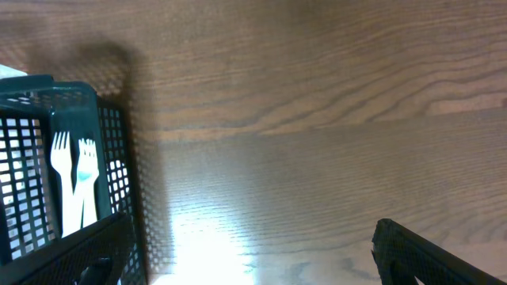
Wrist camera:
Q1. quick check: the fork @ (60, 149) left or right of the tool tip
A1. Left

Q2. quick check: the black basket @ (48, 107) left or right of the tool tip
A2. Left

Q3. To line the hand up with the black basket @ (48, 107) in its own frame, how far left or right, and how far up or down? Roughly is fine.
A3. Left 26 cm and down 2 cm

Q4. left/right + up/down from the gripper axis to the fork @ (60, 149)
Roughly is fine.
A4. Left 25 cm and down 8 cm

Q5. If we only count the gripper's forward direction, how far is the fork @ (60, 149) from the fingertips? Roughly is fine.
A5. 23 cm

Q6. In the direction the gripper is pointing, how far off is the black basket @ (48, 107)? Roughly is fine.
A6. 24 cm

